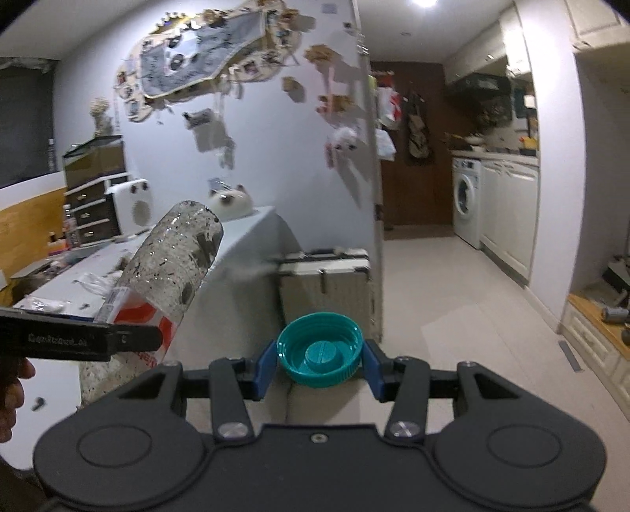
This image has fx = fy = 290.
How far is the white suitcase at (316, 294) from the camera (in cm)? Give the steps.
Physical span ≈ 34.9 cm
Edge pixels: (280, 295), (373, 293)
Apparent span = sqrt((373 - 280)^2 + (295 - 293)^2) = 93 px
Distance = focal length * physical span / apparent span = 290 * 34.9 / 93 = 108.8 cm
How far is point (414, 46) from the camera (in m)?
2.128
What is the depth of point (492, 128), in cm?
252.1
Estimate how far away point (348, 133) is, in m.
1.017
